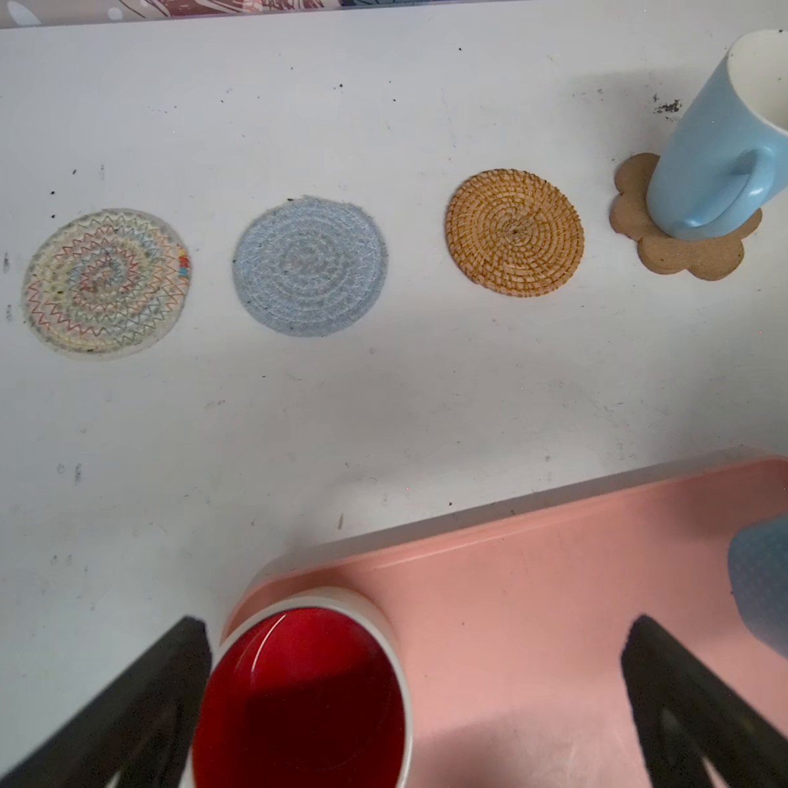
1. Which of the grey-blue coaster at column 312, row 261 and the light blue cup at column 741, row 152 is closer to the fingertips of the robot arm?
grey-blue coaster
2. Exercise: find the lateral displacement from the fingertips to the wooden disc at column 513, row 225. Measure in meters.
right: 0.079
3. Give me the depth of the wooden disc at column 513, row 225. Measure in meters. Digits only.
0.340
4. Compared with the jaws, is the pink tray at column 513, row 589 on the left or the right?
right
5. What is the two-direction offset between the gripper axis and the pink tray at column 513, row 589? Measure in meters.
right: 0.060, down: 0.131
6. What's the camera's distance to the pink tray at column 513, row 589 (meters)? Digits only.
0.261
